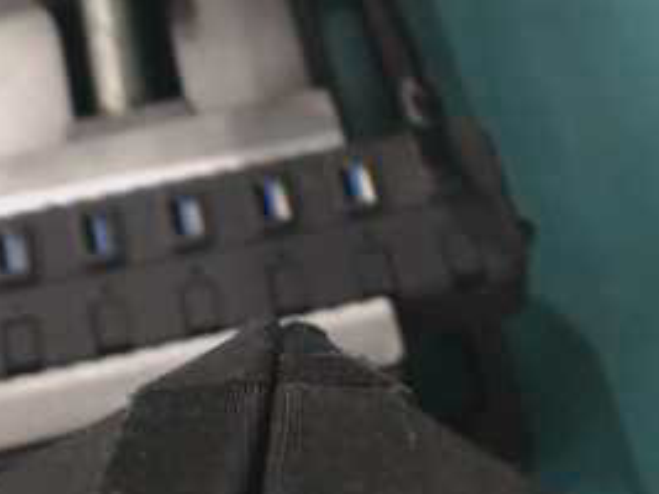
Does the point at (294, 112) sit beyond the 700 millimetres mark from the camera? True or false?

False.

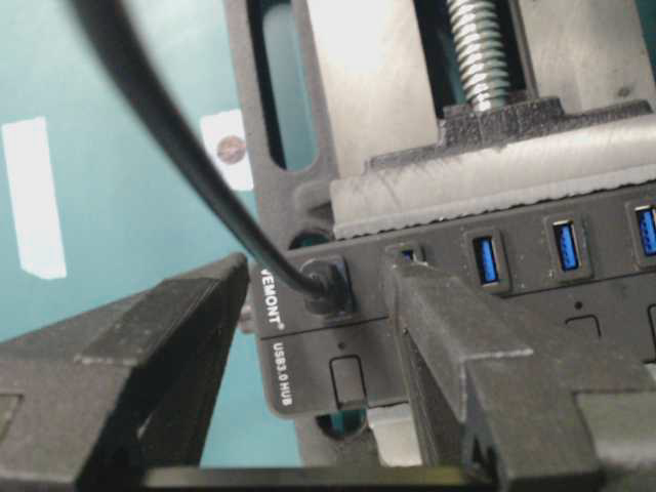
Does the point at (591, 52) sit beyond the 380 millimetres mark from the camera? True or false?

False.

